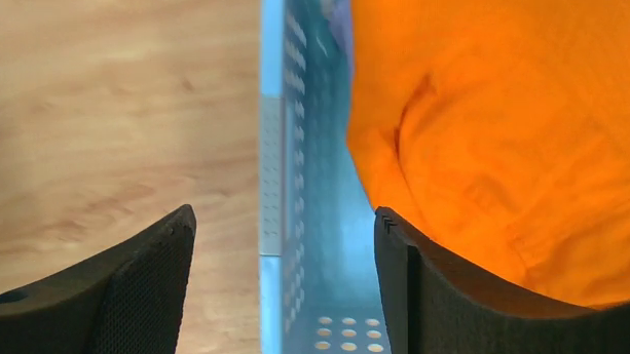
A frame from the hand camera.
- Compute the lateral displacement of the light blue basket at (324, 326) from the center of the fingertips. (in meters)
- 0.019 m right.
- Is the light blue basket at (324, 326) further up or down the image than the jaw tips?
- Down.
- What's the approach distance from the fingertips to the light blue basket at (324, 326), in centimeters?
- 1.5 cm.
